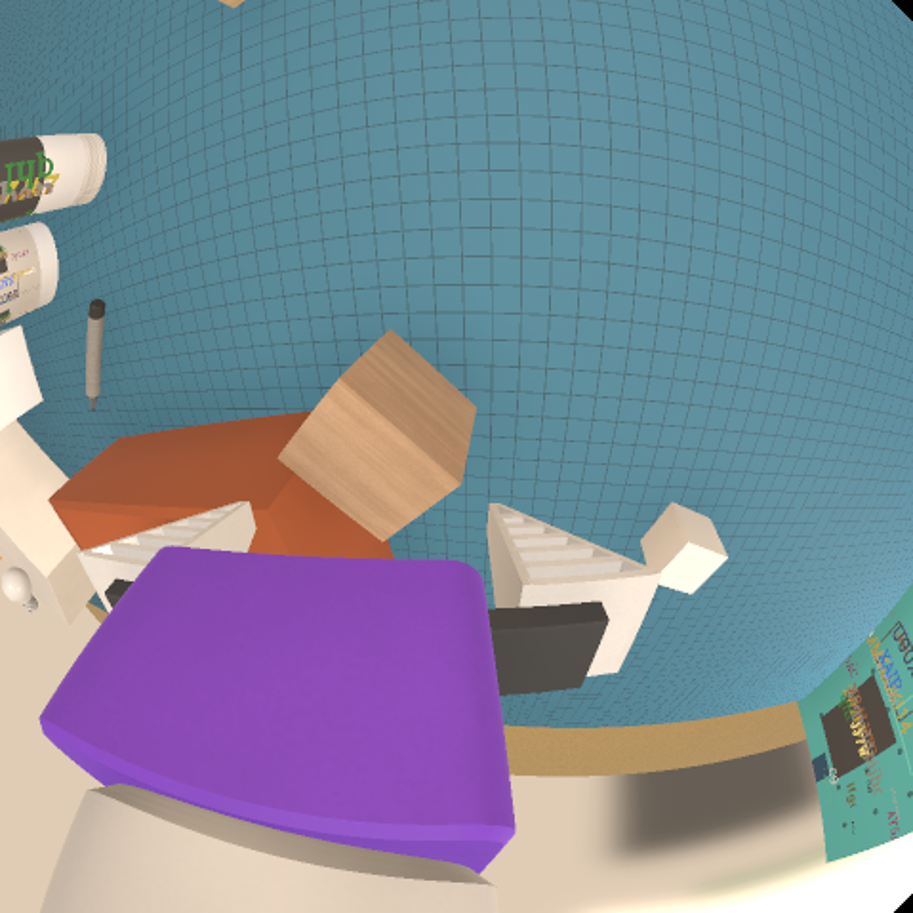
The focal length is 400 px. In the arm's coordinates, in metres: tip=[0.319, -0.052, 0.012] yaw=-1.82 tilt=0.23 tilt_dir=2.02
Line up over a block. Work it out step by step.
Block: at (385, 439)
Where the gripper would land: (383, 477)
Error right in the image ≈ 0.001 m
Error up in the image ≈ 0.015 m
Image right, in the arm's axes = (cos(yaw), sin(yaw)) = (cos(-1.82), sin(-1.82)) = (-0.247, -0.969)
Image up, in the arm's axes = (-sin(yaw), cos(yaw)) = (0.969, -0.247)
Move = error right × image right + error up × image up = 0.001 × (-0.247, -0.969) + 0.015 × (0.969, -0.247) = (0.014, -0.005) m
New position = tip + move = (0.319, -0.052) + (0.014, -0.005) = (0.333, -0.057) m
Distance to move = √(0.014² + (-0.005)²) = 0.015 m
Lined up before moving (within 0.02 m)? 0.015 < 0.02, so yes
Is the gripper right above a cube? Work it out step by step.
Cube: at (683, 547)
Where the gripper would land: (383, 477)
Error right in the image ≈ 0.127 m
Error up in the image ≈ -0.043 m
Image right, in the arm's axes = (cos(yaw), sin(yaw)) = (cos(-1.82), sin(-1.82)) = (-0.247, -0.969)
Image up, in the arm's axes = (-sin(yaw), cos(yaw)) = (0.969, -0.247)
Move = error right × image right + error up × image up = 0.127 × (-0.247, -0.969) + (-0.043) × (0.969, -0.247) = (-0.073, -0.112) m
New position = tip + move = (0.319, -0.052) + (-0.073, -0.112) = (0.246, -0.164) m
Distance to move = √((-0.073)² + (-0.112)²) = 0.134 m
Lined up (within 0.02 m)? 0.134 ≥ 0.02, so no
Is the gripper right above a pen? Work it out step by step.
Pen: at (94, 349)
Where the gripper would land: (383, 477)
Error right in the image ≈ -0.205 m
Error up in the image ≈ 0.034 m
Image right, in the arm's axes = (cos(yaw), sin(yaw)) = (cos(-1.82), sin(-1.82)) = (-0.247, -0.969)
Image up, in the arm's axes = (-sin(yaw), cos(yaw)) = (0.969, -0.247)
Move = error right × image right + error up × image up = -0.205 × (-0.247, -0.969) + 0.034 × (0.969, -0.247) = (0.084, 0.190) m
New position = tip + move = (0.319, -0.052) + (0.084, 0.190) = (0.403, 0.138) m
Distance to move = √(0.084² + 0.190²) = 0.208 m
Lined up (within 0.02 m)? 0.208 ≥ 0.02, so no
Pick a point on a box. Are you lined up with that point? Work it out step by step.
Box: at (25, 515)
Where the gripper would land: (383, 477)
Error right in the image ≈ -0.357 m
Error up in the image ≈ -0.091 m
Image right, in the arm's axes = (cos(yaw), sin(yaw)) = (cos(-1.82), sin(-1.82)) = (-0.247, -0.969)
Image up, in the arm's axes = (-sin(yaw), cos(yaw)) = (0.969, -0.247)
Move = error right × image right + error up × image up = -0.357 × (-0.247, -0.969) + (-0.091) × (0.969, -0.247) = (0.000, 0.368) m
New position = tip + move = (0.319, -0.052) + (0.000, 0.368) = (0.319, 0.316) m
Distance to move = √(0.000² + 0.368²) = 0.368 m
Lined up (within 0.02 m)? 0.368 ≥ 0.02, so no
